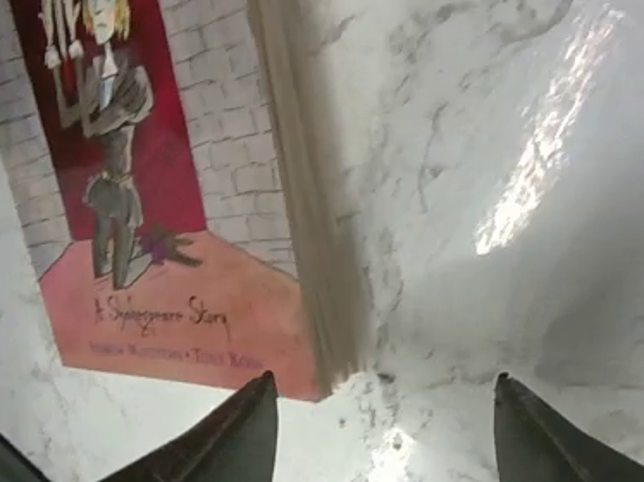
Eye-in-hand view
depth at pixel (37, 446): 0.29 m
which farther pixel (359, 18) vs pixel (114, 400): pixel (114, 400)
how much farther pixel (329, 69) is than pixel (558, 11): 0.03 m
